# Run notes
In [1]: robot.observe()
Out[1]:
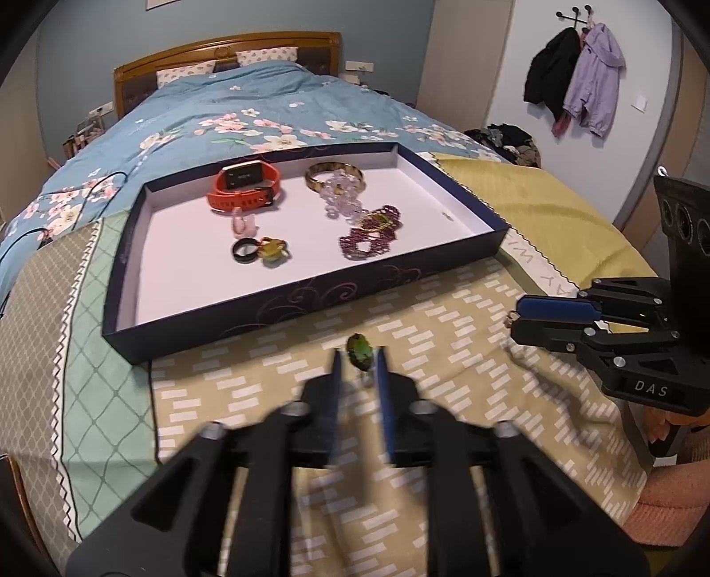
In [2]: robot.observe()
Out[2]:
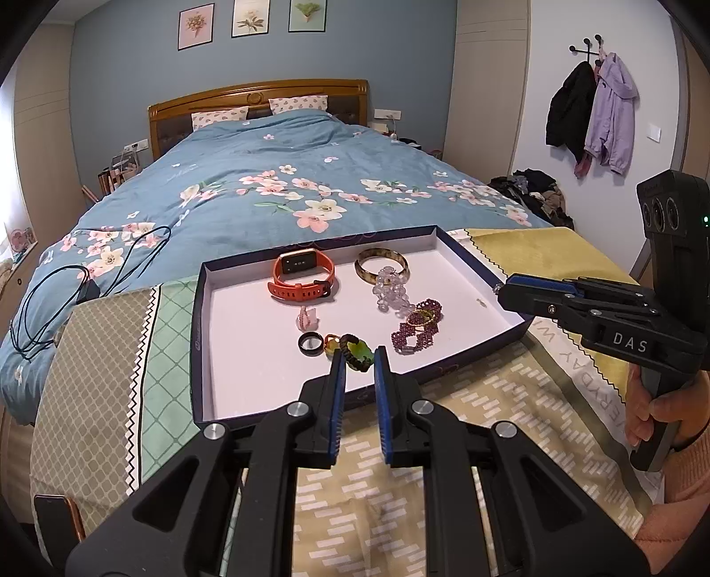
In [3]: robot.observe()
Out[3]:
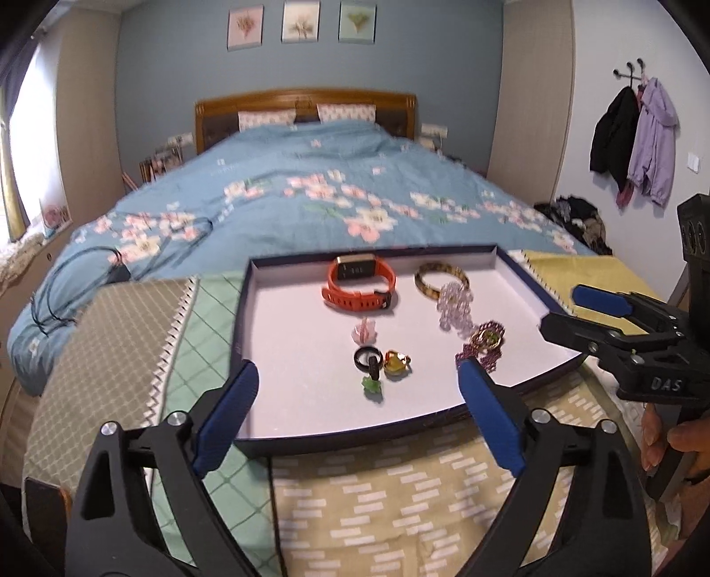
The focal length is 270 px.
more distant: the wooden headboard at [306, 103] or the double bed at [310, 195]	The wooden headboard
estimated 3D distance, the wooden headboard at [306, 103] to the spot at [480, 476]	2270 millimetres
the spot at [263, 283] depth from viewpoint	270 millimetres
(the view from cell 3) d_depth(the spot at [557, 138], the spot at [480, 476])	1272 millimetres
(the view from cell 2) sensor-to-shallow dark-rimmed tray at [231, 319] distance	244 millimetres
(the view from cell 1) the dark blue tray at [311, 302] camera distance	153 millimetres
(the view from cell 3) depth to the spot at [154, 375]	168 millimetres
